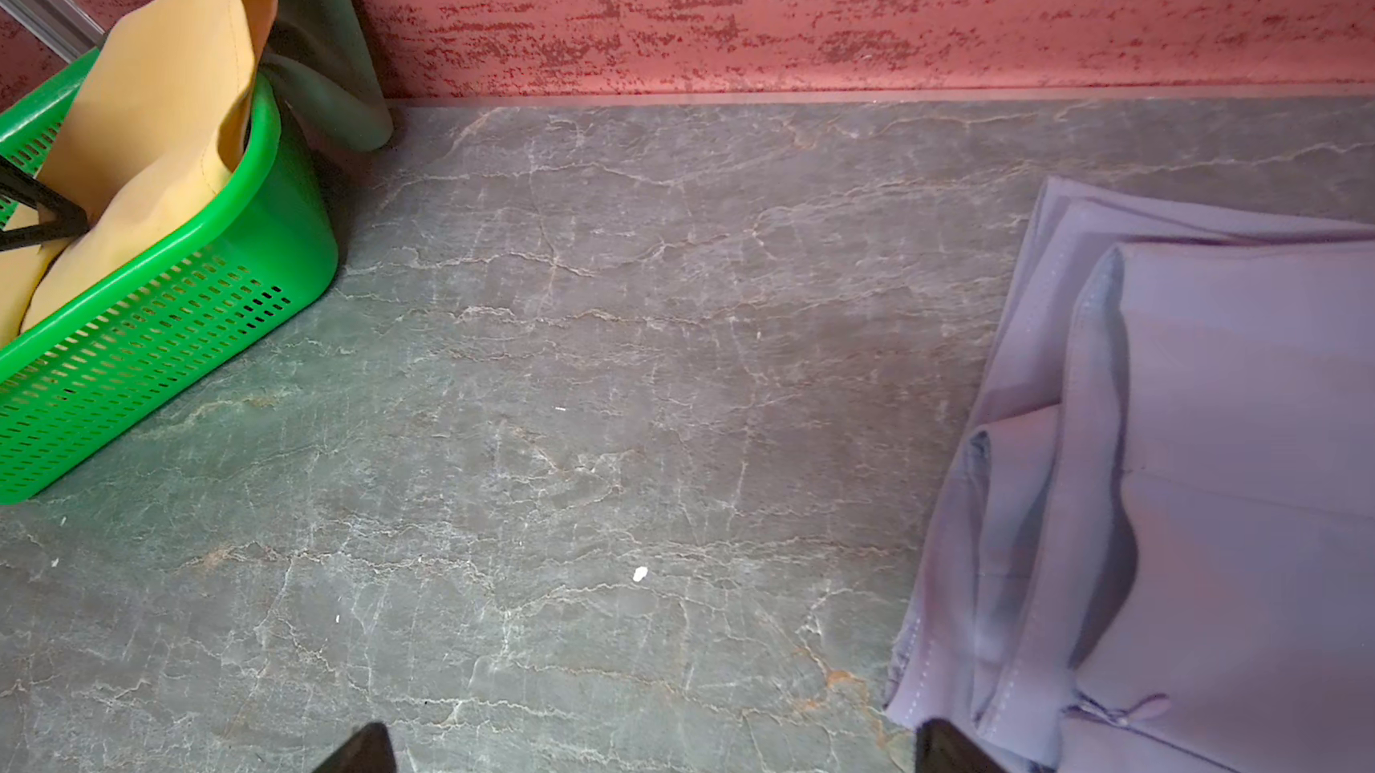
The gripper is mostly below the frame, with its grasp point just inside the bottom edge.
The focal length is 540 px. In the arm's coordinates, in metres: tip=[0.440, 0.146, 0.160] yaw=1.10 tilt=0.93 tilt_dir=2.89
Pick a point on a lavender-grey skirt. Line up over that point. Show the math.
Lavender-grey skirt: pixel (1218, 524)
Spot straight below the gripper: (747, 741)
Offset right in the image ≈ 0.158 m
Offset up in the image ≈ 0.062 m
Image right, in the arm's axes = (cos(yaw), sin(yaw)) = (cos(1.10), sin(1.10)) = (0.454, 0.891)
Image up, in the arm's axes = (-sin(yaw), cos(yaw)) = (-0.891, 0.454)
Move = offset right × image right + offset up × image up = 0.158 × (0.454, 0.891) + 0.062 × (-0.891, 0.454) = (0.016, 0.169) m
Goal = tip + move = (0.440, 0.146) + (0.016, 0.169) = (0.456, 0.315) m
Distance to move = √(0.016² + 0.169²) = 0.170 m
Lined up already (within 0.02 m)? 0.170 ≥ 0.02, so no
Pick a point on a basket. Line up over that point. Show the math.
Basket: pixel (135, 357)
Spot straight below the gripper: (747, 741)
Offset right in the image ≈ -0.362 m
Offset up in the image ≈ 0.197 m
Image right, in the arm's axes = (cos(yaw), sin(yaw)) = (cos(1.10), sin(1.10)) = (0.454, 0.891)
Image up, in the arm's axes = (-sin(yaw), cos(yaw)) = (-0.891, 0.454)
Move = offset right × image right + offset up × image up = -0.362 × (0.454, 0.891) + 0.197 × (-0.891, 0.454) = (-0.340, -0.233) m
Goal = tip + move = (0.440, 0.146) + (-0.340, -0.233) = (0.100, -0.087) m
Distance to move = √((-0.340)² + (-0.233)²) = 0.412 m
Lined up already (within 0.02 m)? 0.412 ≥ 0.02, so no
